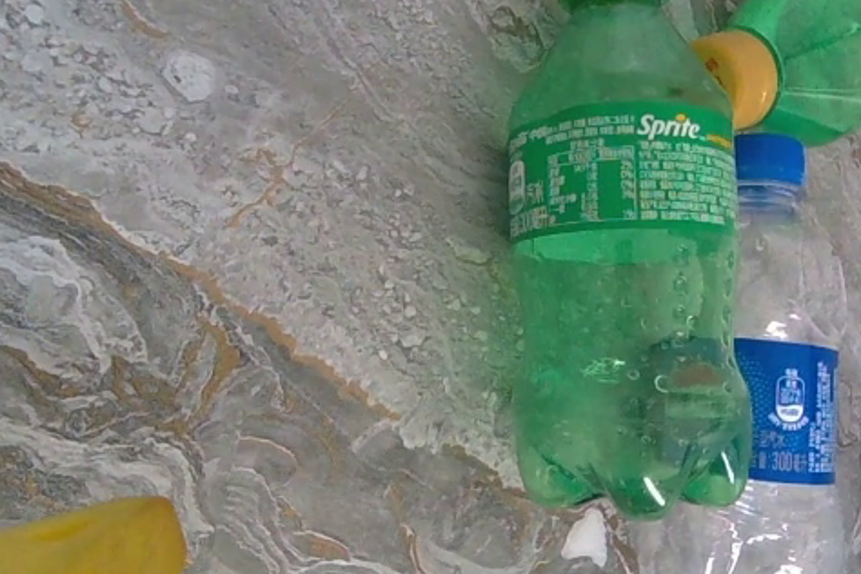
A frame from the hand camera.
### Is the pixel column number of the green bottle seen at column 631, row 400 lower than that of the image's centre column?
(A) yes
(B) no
B

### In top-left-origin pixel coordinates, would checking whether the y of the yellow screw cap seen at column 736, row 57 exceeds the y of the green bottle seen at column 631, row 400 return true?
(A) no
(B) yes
A

